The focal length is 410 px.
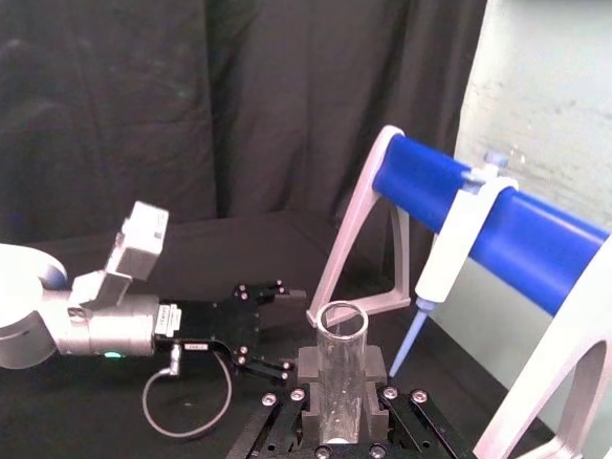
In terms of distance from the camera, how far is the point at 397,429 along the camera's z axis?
12.8cm

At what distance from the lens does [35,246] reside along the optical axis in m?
0.709

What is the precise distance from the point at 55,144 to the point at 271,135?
363 millimetres

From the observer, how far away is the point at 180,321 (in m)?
0.387

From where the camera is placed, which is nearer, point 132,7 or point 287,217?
point 132,7

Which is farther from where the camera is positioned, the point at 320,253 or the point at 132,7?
the point at 320,253

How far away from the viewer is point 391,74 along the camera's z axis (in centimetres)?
77.9

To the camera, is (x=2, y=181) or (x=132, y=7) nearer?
(x=132, y=7)

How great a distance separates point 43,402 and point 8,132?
0.420m

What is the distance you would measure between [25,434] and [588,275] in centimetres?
50.9

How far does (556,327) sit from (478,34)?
0.627 meters

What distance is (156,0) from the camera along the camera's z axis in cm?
60.3

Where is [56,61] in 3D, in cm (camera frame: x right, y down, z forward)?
(-36.4, -24.6, 59.9)

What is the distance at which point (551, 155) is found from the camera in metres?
0.698

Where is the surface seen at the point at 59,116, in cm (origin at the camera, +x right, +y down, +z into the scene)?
(-38.1, -17.4, 63.6)

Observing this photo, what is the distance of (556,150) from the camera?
2.258 ft

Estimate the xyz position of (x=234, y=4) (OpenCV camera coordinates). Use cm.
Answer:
(-11.4, -35.9, 65.6)

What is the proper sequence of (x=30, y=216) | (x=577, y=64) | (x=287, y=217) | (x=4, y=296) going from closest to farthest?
(x=4, y=296)
(x=577, y=64)
(x=30, y=216)
(x=287, y=217)

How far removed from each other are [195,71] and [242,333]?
466 mm

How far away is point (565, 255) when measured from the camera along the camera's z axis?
0.297 meters

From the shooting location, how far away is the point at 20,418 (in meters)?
0.414

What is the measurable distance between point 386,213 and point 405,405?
0.817 meters

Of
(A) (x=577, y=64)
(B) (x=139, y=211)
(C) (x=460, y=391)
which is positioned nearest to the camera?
(B) (x=139, y=211)
